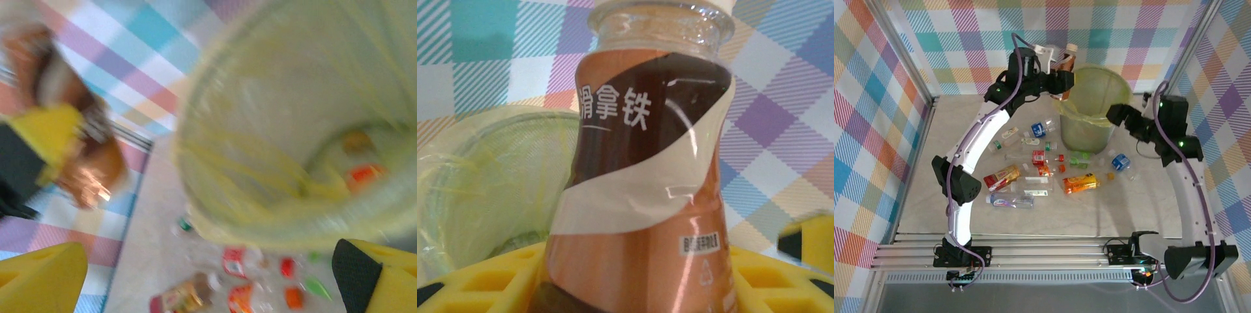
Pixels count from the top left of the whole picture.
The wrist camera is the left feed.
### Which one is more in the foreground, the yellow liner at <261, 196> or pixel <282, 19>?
The nearer one is pixel <282, 19>.

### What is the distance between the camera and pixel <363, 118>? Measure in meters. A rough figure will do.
Estimated at 0.41 meters.

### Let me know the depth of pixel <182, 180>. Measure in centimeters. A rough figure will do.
About 27 centimeters from the camera.

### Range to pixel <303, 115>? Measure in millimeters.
Roughly 408 millimeters from the viewpoint.

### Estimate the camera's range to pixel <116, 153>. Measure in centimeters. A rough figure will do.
Somewhere near 21 centimeters.

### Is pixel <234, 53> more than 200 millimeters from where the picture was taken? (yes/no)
Yes

